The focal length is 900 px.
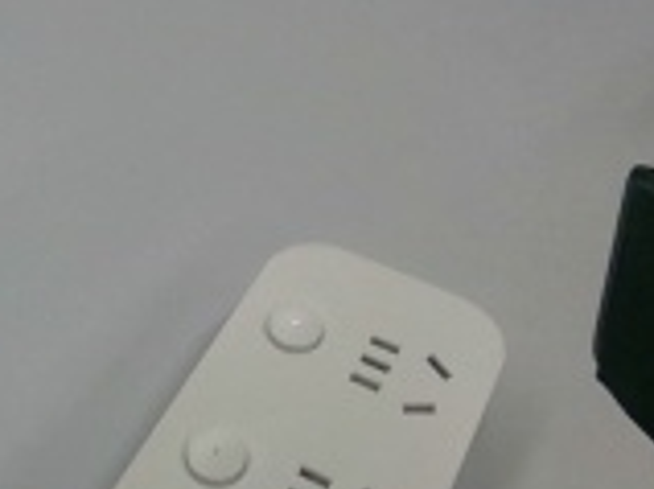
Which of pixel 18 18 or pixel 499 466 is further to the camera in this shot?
pixel 18 18

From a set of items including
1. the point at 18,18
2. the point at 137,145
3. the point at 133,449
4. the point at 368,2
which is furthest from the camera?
the point at 368,2

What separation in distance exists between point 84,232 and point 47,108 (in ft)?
0.217

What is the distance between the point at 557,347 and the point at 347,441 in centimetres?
9.0

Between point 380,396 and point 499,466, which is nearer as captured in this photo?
point 380,396

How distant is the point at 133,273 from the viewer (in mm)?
282

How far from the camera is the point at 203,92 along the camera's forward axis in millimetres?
343

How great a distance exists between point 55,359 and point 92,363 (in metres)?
0.011

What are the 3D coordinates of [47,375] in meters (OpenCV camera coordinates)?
(-0.082, 0.039, 0.253)

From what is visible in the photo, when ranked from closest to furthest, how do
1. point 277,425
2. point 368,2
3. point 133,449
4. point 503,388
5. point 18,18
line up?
1. point 277,425
2. point 133,449
3. point 503,388
4. point 18,18
5. point 368,2

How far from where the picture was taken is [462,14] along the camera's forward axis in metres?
0.388

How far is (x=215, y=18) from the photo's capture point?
0.374 metres

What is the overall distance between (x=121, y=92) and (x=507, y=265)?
0.157 m

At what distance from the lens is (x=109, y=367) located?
258mm

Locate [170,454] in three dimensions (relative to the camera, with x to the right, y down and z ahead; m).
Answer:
(-0.037, 0.050, 0.209)

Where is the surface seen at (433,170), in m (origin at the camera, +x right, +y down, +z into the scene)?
(0.036, -0.026, 0.324)

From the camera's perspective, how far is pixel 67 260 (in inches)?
11.12

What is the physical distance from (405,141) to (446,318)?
10.7 centimetres

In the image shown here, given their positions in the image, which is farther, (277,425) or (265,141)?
(265,141)

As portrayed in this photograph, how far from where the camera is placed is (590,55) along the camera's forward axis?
37.5cm

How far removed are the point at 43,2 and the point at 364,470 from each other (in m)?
0.262

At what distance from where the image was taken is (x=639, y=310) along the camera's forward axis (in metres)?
0.103

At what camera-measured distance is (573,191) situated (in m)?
0.323
